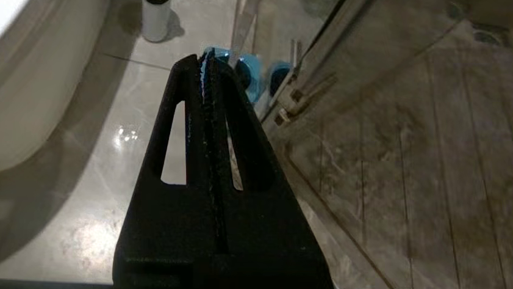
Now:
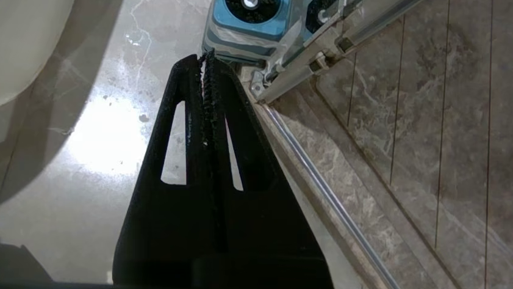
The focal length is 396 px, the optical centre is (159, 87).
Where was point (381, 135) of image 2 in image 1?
[351, 201]
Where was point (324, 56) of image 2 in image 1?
[285, 111]
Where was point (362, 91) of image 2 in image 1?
[330, 161]
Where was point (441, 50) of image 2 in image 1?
[394, 127]
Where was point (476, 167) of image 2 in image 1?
[440, 230]
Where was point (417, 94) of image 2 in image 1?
[378, 164]
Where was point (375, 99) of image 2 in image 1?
[342, 169]
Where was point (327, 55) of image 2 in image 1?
[288, 111]
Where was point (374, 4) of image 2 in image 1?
[313, 62]
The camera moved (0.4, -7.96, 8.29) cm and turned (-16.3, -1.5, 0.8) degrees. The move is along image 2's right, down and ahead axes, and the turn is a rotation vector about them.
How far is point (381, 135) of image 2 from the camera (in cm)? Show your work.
Same point in image 1: (351, 201)
Lens distortion: small
With the camera's turn undone = (351, 201) rotated by (16.3, 1.5, -0.8) degrees = (357, 83)
Shift in y = 83 - 135 = -52 px
Pixels from centre = 83 - 87 = -4 px
Depth = (focal length × move down - pixels from centre × move ahead) / shift = (396 × (-7.96) - (-4) × 8.29) / (-52) = (-3152.16 - (-33.16)) / (-52) = -3119 / (-52) = 60.0 cm
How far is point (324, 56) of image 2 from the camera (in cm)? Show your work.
Same point in image 1: (285, 111)
Lens distortion: small
With the camera's turn undone = (285, 111) rotated by (16.3, 1.5, -0.8) degrees = (299, -5)
Shift in y = -5 - 56 = -61 px
Pixels from centre = -5 - 87 = -92 px
Depth = (focal length × move down - pixels from centre × move ahead) / shift = (396 × (-7.96) - (-92) × 8.29) / (-61) = (-3152.16 - (-762.68)) / (-61) = -2389.48 / (-61) = 39.2 cm
